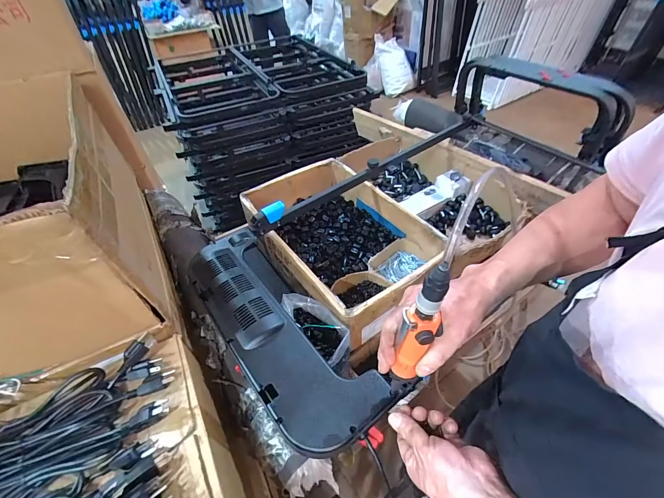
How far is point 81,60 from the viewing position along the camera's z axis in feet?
2.465

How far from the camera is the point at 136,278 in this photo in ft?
1.524

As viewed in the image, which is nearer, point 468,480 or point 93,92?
point 468,480

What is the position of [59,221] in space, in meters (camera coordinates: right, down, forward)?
(-0.308, -0.031, 0.362)

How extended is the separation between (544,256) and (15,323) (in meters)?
0.691

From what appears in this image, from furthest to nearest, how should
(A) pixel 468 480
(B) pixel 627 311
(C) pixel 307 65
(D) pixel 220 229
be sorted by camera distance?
(C) pixel 307 65
(D) pixel 220 229
(A) pixel 468 480
(B) pixel 627 311

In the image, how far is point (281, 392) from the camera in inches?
19.68

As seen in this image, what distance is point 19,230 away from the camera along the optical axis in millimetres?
350

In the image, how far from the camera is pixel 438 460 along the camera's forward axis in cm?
38.4

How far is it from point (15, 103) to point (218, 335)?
0.694m

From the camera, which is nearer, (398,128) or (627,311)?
(627,311)

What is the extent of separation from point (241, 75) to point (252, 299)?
204.1 cm

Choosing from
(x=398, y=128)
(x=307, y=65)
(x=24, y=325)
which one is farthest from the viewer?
(x=307, y=65)

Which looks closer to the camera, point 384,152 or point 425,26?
point 384,152

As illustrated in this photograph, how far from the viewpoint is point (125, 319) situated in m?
0.503

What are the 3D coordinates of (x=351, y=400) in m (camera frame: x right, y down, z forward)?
(0.030, 0.233, 0.494)

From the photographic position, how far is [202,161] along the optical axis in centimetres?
158.6

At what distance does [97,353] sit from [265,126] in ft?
4.524

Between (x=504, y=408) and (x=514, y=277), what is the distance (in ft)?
0.532

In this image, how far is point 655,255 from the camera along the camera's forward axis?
259 millimetres

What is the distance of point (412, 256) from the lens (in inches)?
35.96

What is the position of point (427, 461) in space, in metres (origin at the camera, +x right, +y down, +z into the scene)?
(0.117, 0.261, 0.395)

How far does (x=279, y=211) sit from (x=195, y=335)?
0.329 meters
